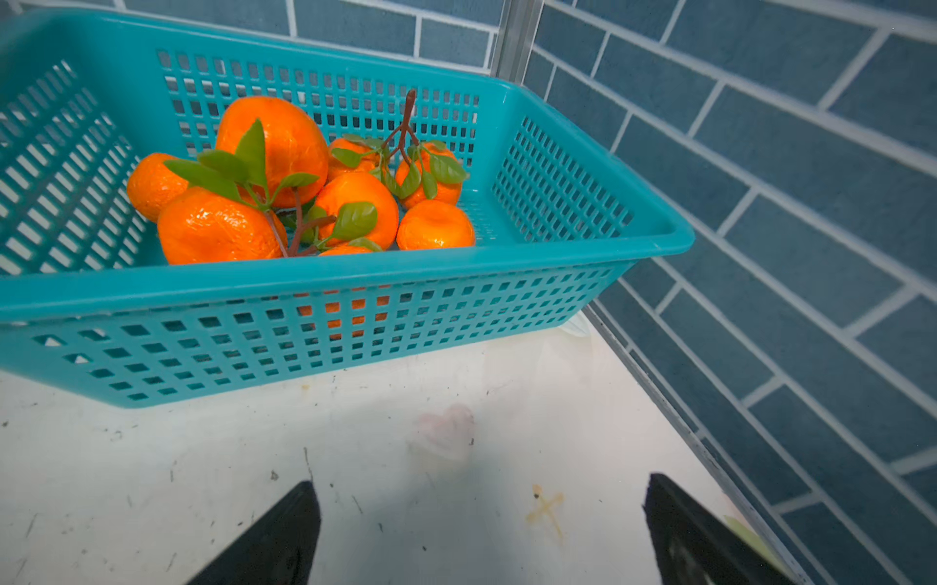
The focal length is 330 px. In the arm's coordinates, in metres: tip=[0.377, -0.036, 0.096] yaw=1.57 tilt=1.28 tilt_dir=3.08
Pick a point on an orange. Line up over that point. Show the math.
Orange: at (294, 143)
Where the gripper would land: (433, 562)
Error right in the image ~ -0.120 m
Error up in the image ~ 0.188 m
Image right, in the arm's axes = (cos(yaw), sin(yaw)) = (cos(1.57), sin(1.57)) = (0.001, 1.000)
Image up, in the arm's axes = (-sin(yaw), cos(yaw)) = (-1.000, 0.001)
Move = error right * image right + error up * image up = -0.120 * (0.001, 1.000) + 0.188 * (-1.000, 0.001) = (-0.188, -0.120) m
New position = tip + move = (0.377, -0.036) + (-0.188, -0.120) = (0.189, -0.156) m
Length of the move = sqrt((-0.188)**2 + (-0.120)**2) = 0.223 m
Lined up to begin with (within 0.02 m)? 0.223 >= 0.02, so no
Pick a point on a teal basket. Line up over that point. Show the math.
Teal basket: at (118, 88)
Where the gripper would land: (433, 562)
Error right in the image ~ -0.253 m
Error up in the image ~ 0.227 m
Image right, in the arm's axes = (cos(yaw), sin(yaw)) = (cos(1.57), sin(1.57)) = (0.001, 1.000)
Image up, in the arm's axes = (-sin(yaw), cos(yaw)) = (-1.000, 0.001)
Move = error right * image right + error up * image up = -0.253 * (0.001, 1.000) + 0.227 * (-1.000, 0.001) = (-0.227, -0.253) m
New position = tip + move = (0.377, -0.036) + (-0.227, -0.253) = (0.150, -0.289) m
Length of the move = sqrt((-0.227)**2 + (-0.253)**2) = 0.340 m
Lined up to begin with (within 0.02 m)? 0.340 >= 0.02, so no
